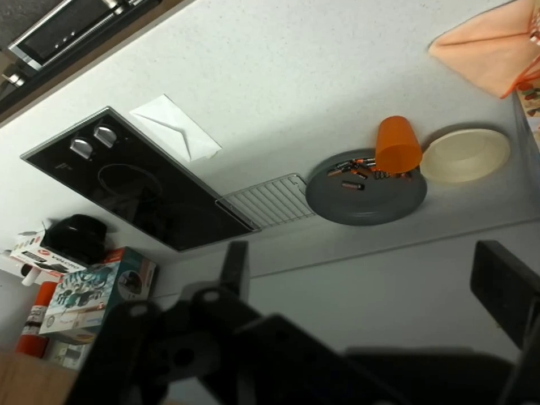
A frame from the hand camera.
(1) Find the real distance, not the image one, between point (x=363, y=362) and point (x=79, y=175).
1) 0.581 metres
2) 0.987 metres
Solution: 2
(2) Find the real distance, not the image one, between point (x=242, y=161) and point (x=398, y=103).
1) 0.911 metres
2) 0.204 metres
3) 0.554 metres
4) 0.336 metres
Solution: 4
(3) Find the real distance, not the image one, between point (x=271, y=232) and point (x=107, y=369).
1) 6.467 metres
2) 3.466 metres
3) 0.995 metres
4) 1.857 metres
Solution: 3
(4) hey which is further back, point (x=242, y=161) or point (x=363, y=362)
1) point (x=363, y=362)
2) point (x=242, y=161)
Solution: 2
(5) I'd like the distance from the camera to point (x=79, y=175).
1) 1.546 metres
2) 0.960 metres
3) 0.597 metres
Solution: 2
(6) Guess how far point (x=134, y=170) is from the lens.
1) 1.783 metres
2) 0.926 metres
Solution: 2
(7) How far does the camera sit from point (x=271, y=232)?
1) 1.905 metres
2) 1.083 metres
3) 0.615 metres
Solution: 2
